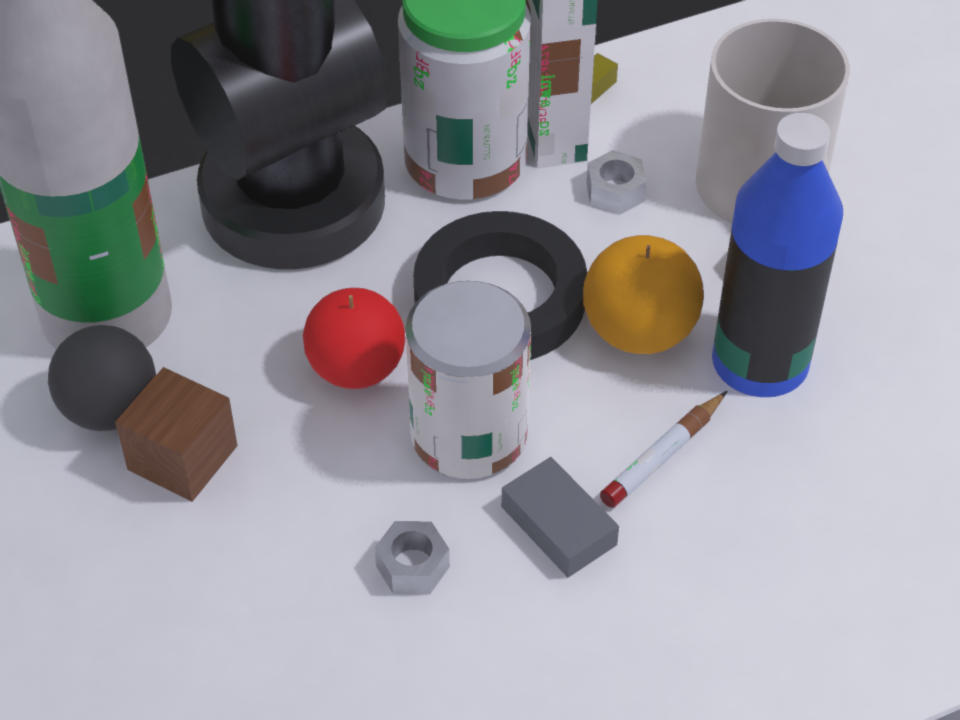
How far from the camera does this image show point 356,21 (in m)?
1.168

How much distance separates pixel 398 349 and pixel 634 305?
152mm

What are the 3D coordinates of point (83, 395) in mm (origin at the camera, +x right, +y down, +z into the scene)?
(-242, 22, 1116)

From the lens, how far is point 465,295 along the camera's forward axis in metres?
1.089

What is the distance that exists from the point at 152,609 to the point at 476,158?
0.385m

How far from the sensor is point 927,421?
1.168 meters

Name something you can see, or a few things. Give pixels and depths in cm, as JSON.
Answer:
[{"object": "bottle", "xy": [779, 264], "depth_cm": 108.2}, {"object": "ball", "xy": [98, 375], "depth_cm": 111.5}]

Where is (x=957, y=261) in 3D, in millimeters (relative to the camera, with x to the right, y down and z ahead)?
(327, -68, 1255)

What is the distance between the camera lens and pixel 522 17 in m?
1.196

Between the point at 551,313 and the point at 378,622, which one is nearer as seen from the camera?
the point at 378,622

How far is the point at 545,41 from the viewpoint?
122.0 cm

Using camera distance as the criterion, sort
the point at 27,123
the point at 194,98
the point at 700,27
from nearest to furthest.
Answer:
the point at 27,123
the point at 194,98
the point at 700,27

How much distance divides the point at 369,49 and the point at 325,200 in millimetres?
121

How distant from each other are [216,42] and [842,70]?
1.360ft

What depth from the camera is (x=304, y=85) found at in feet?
3.785

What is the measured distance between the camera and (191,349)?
1206 millimetres

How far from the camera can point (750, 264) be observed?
3.592ft

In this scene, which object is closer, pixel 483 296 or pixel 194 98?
pixel 483 296
